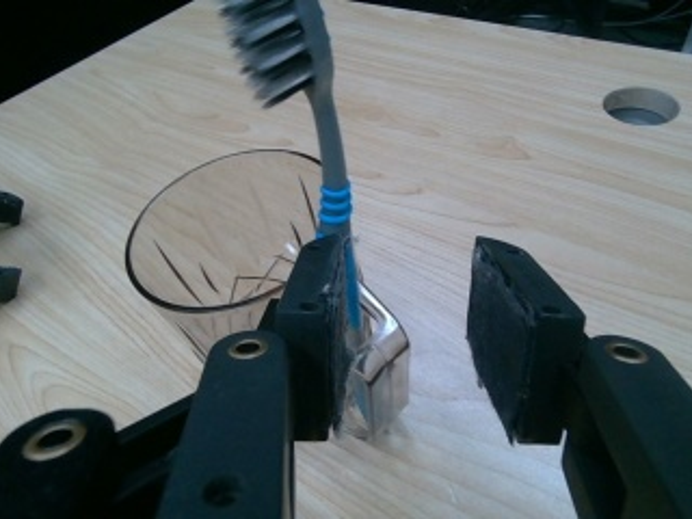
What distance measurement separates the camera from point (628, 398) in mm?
58

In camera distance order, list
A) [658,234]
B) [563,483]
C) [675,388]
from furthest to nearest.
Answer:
[658,234] > [563,483] > [675,388]

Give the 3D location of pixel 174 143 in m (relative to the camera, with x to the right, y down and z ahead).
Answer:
(-0.140, -0.095, 0.393)

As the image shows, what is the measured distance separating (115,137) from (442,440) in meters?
0.37

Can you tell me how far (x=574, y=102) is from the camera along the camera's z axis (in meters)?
0.34

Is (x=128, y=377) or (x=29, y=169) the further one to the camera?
(x=29, y=169)

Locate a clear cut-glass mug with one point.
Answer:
(206, 247)

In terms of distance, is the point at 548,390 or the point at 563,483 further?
the point at 563,483

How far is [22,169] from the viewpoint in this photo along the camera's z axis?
0.41m

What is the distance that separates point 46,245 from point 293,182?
0.770ft

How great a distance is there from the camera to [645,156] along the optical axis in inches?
11.42

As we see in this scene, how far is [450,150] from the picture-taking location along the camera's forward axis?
327 mm

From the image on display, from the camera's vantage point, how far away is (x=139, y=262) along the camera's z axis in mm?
164

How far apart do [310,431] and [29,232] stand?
0.35m

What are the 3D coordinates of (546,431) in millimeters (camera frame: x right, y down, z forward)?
(34, 29, 78)

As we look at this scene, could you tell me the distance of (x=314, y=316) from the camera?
0.243 feet

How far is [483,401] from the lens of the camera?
0.21 meters

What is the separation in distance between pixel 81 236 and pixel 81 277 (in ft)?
0.14
